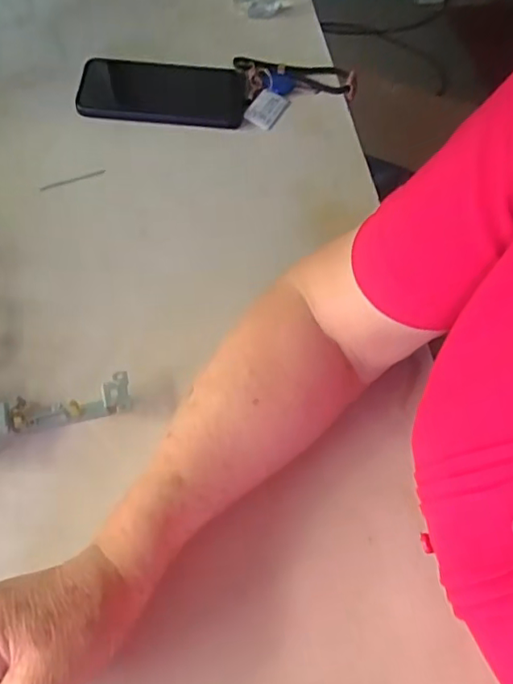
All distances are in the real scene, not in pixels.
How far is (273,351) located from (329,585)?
6.40 inches

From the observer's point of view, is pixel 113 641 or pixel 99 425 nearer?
pixel 113 641

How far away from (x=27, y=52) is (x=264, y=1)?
28.9cm

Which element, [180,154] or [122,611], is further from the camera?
[180,154]

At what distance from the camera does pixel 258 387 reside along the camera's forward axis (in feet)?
1.193

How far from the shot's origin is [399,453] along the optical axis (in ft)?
1.338

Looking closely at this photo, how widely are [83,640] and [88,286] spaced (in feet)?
1.013

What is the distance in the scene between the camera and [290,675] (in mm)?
341

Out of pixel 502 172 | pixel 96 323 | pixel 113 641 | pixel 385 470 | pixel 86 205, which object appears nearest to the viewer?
pixel 502 172

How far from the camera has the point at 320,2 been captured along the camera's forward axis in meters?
2.031

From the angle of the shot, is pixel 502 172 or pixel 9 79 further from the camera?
pixel 9 79

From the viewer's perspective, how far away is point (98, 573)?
302 millimetres

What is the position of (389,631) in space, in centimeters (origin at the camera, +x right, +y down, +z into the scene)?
(8.7, 18.9, 35.2)

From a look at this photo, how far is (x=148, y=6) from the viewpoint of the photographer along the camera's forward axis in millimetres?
697

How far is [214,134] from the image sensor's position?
58.3cm

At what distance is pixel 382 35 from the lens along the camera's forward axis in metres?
2.120

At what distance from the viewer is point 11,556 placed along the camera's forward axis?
366 mm

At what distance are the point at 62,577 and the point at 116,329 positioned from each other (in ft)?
0.740

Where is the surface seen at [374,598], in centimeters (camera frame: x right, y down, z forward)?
(7.9, 17.1, 36.3)

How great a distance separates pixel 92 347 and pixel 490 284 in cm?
30.8

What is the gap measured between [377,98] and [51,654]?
4.908 ft

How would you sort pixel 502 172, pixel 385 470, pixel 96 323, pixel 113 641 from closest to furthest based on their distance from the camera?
pixel 502 172, pixel 113 641, pixel 385 470, pixel 96 323

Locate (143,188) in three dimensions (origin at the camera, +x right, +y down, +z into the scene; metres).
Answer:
(-0.112, -0.151, 0.566)
